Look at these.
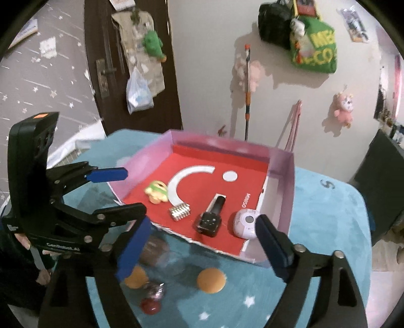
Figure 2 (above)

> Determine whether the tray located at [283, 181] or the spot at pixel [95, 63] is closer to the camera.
the tray located at [283, 181]
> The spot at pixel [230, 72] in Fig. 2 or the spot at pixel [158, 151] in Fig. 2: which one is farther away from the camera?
the spot at pixel [230, 72] in Fig. 2
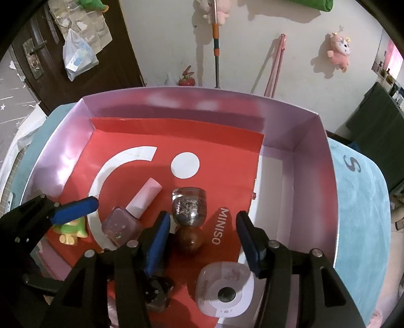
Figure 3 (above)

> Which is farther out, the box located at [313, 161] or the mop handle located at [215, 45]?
the mop handle
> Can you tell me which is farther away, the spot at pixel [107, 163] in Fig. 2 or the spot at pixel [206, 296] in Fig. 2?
the spot at pixel [107, 163] in Fig. 2
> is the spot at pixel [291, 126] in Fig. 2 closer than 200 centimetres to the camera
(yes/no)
yes
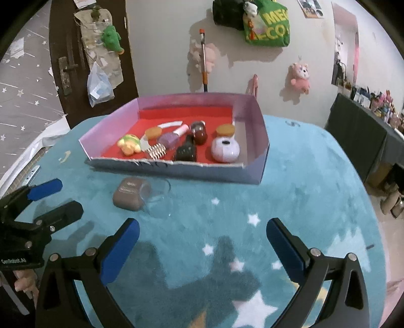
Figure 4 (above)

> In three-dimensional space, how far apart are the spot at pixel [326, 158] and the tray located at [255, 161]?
about 20.1 centimetres
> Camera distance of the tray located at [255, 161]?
about 17.6 centimetres
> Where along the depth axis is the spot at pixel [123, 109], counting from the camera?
about 32.6 centimetres
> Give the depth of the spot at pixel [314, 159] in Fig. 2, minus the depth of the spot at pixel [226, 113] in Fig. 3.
92.9 centimetres
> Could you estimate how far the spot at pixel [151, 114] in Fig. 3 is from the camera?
about 17.3 centimetres
